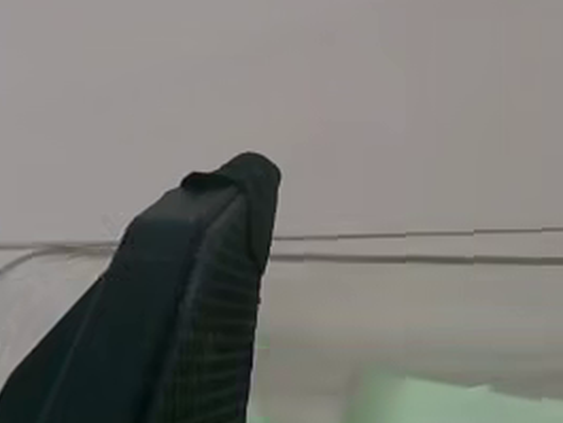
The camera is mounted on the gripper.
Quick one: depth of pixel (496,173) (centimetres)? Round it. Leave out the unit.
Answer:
27
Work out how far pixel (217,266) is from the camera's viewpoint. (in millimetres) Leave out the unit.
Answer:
79
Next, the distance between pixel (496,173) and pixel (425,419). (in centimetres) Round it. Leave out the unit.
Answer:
10
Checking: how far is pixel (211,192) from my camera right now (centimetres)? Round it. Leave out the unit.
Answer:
9
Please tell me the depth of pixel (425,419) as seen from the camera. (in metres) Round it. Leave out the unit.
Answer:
0.20
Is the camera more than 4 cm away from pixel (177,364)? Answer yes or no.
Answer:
Yes
